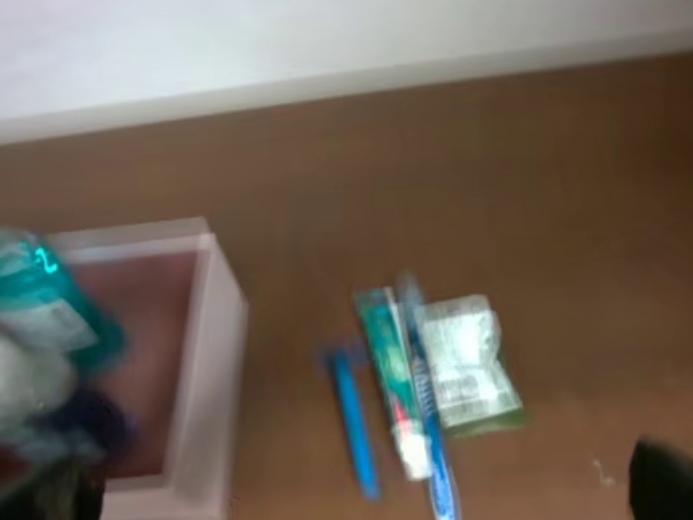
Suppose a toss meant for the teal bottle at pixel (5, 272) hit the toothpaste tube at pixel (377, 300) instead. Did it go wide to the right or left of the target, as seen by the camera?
Right
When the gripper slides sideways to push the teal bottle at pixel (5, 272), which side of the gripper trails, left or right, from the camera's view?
Right
